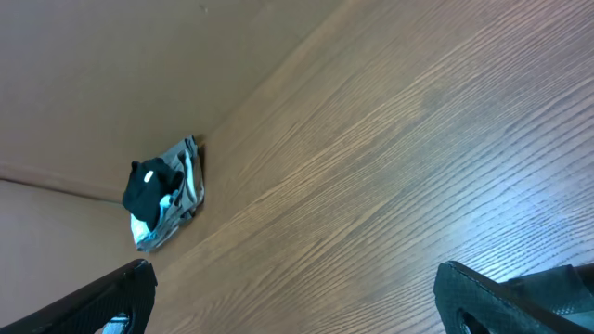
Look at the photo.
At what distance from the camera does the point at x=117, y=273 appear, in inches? 3.1 inches.
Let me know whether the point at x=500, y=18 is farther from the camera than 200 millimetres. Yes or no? Yes.
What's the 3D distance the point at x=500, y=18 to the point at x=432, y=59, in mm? 102 millimetres.
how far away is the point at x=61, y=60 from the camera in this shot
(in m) 0.704 metres.
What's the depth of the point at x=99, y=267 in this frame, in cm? 98.5 centimetres.
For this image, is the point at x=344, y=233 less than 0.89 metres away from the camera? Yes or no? Yes.
